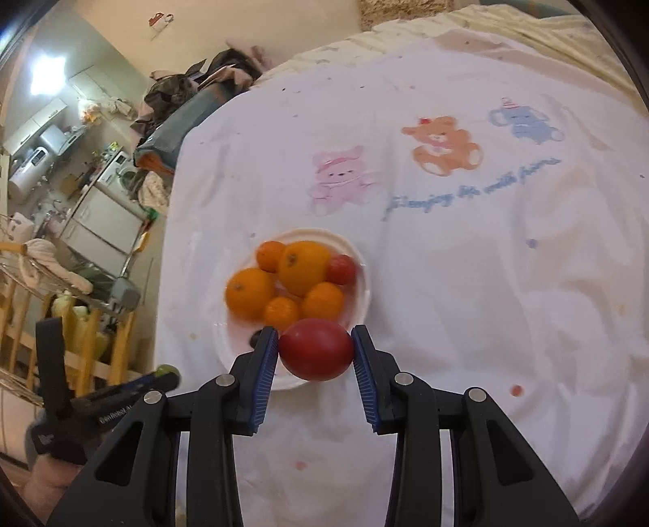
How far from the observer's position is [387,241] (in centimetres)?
25.7

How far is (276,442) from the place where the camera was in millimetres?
206

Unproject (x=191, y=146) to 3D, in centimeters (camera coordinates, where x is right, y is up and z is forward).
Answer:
(-29.1, 29.1, 48.5)

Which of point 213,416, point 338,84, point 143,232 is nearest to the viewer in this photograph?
point 213,416

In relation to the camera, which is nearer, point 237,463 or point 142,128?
point 237,463

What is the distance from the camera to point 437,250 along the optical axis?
0.230 meters

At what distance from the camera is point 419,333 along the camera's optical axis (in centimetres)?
20.1

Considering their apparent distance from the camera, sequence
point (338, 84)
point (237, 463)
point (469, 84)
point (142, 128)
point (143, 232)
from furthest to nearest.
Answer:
point (143, 232)
point (142, 128)
point (338, 84)
point (469, 84)
point (237, 463)

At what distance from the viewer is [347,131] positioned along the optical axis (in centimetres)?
39.9

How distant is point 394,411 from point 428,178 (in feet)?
0.942

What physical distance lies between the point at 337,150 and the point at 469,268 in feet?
0.956

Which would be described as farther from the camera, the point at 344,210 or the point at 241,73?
the point at 241,73

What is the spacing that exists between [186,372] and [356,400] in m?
0.229

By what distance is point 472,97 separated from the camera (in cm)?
29.8

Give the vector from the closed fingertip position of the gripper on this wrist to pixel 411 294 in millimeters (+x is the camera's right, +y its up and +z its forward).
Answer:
(89, 13, 91)

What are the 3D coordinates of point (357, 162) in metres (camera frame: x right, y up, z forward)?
(0.065, 0.162, 0.351)

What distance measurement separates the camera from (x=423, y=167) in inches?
11.24

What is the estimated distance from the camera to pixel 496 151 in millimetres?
239

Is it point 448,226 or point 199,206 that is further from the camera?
point 199,206

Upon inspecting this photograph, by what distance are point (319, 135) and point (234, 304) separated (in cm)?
34.6

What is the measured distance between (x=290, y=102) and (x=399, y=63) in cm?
31.6

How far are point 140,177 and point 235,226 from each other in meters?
0.662

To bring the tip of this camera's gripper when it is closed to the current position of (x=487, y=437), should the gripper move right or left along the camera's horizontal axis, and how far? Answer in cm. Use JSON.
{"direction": "right", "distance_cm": 4.8}

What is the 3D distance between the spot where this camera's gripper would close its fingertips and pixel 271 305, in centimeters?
14.1

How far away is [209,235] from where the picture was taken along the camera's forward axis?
39.9cm

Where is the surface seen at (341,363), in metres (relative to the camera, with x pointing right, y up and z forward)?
(0.012, -0.042, 0.107)

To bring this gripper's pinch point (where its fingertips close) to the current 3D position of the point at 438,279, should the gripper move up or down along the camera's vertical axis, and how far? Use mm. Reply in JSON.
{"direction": "up", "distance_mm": 27}
